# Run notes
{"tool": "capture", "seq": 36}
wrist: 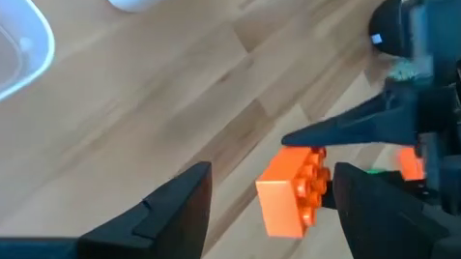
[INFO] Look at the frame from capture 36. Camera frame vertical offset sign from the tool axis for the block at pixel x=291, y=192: Down.
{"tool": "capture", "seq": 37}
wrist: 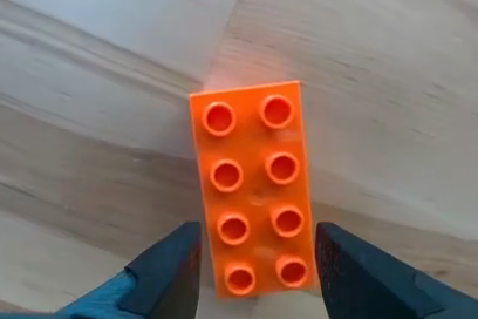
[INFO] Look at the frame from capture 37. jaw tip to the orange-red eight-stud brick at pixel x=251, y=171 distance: 2 cm.
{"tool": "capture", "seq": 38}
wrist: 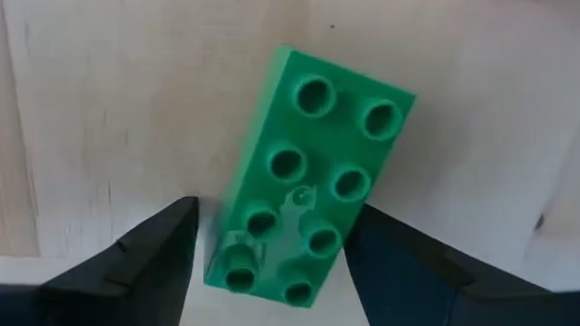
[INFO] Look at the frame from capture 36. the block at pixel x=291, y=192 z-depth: 17 cm.
